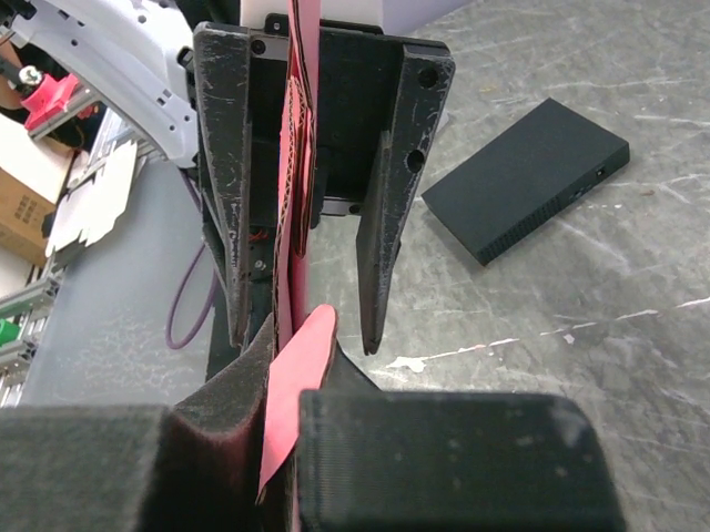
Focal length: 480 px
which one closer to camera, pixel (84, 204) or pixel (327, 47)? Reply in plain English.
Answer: Looks like pixel (327, 47).
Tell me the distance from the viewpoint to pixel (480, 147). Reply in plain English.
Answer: About 53.2cm.
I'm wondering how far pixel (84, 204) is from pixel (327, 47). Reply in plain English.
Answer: Looks like 86.4cm.
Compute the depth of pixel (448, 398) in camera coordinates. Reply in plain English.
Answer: It's roughly 3.5cm from the lens.
